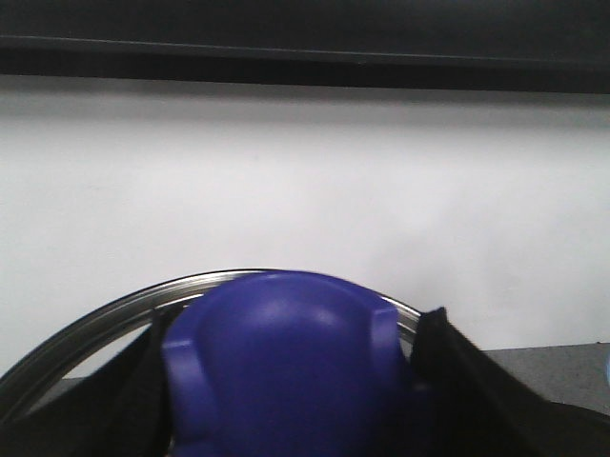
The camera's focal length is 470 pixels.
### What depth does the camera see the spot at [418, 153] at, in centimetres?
40.3 centimetres

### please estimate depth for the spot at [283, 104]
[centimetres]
36.6 centimetres

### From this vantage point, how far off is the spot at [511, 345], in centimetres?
52.8 centimetres

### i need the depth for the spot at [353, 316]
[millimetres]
111 millimetres

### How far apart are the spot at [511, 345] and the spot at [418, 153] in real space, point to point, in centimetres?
26.9 centimetres

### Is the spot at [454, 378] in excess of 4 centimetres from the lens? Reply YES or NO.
YES

